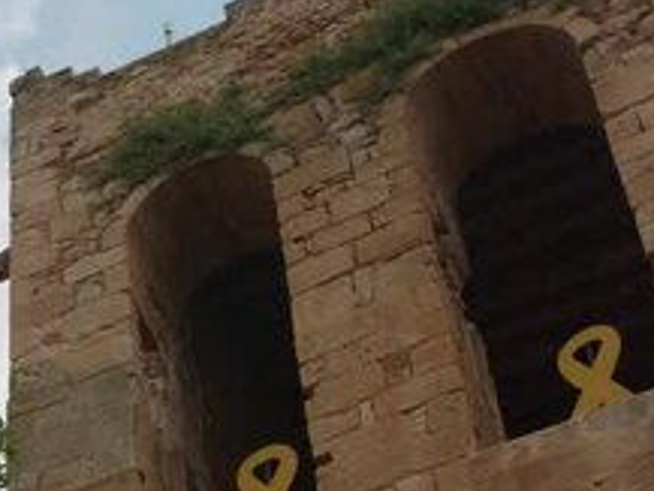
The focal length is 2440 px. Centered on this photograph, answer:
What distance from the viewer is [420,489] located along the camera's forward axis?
10109 mm

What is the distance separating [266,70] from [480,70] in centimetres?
127

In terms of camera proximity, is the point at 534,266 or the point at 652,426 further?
the point at 534,266

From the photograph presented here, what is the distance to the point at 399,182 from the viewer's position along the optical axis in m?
12.1

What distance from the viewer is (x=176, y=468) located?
11634mm

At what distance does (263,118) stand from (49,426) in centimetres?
238

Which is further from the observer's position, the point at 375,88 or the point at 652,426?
the point at 375,88

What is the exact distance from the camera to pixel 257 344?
13.2 meters

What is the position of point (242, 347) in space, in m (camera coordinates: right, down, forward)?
(-0.45, 0.55, 13.14)

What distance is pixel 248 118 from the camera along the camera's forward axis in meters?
13.2

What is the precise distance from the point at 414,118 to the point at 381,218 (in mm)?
891

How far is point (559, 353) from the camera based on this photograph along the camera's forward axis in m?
11.3

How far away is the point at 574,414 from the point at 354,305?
1.37 m

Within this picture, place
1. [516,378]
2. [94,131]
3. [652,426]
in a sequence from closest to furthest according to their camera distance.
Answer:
[652,426]
[516,378]
[94,131]

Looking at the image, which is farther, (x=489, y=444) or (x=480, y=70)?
(x=480, y=70)

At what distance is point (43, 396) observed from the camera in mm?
11857

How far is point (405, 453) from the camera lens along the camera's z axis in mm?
10358

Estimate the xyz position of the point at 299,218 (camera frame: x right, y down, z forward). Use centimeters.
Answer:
(-14, -14, 1226)

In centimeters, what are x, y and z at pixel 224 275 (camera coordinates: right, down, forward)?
(-56, 16, 1334)

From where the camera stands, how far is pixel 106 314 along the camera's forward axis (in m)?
12.3

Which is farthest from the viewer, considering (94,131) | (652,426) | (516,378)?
(94,131)

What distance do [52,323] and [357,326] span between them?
6.25 feet

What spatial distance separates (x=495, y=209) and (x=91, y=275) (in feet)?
6.89
